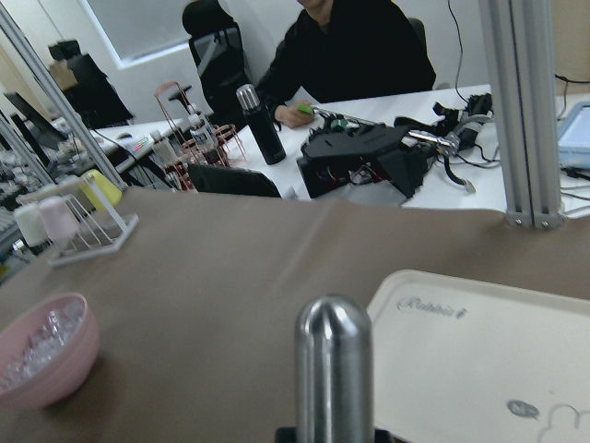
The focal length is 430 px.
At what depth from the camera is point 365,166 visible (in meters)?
1.056

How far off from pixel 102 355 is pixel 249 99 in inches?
32.07

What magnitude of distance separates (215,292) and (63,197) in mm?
546

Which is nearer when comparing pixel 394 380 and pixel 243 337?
pixel 394 380

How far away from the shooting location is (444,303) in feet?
1.796

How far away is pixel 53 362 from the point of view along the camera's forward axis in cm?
60.0

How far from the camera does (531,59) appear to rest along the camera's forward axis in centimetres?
46.3

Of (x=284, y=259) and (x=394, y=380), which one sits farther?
(x=284, y=259)

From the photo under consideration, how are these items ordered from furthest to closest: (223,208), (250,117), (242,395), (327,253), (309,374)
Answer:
(250,117), (223,208), (327,253), (242,395), (309,374)

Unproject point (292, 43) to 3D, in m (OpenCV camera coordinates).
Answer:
(-0.013, -0.682, 1.649)

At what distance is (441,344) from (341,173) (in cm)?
62.1

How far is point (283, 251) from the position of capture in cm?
77.6

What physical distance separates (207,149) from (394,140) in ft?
2.225

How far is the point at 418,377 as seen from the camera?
0.481 metres

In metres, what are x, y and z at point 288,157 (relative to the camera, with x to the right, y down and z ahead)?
(-0.026, -0.201, 1.364)

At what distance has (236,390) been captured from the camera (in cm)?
56.5

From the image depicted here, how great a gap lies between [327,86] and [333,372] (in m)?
1.665

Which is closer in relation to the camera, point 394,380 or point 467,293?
point 394,380

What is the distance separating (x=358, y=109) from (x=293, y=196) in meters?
0.496

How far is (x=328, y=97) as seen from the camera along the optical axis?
1699 mm

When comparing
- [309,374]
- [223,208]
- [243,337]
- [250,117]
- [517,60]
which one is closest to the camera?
[309,374]

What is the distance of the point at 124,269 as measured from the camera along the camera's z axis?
0.949 meters

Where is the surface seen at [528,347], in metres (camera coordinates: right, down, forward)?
(0.251, 0.137, 0.459)
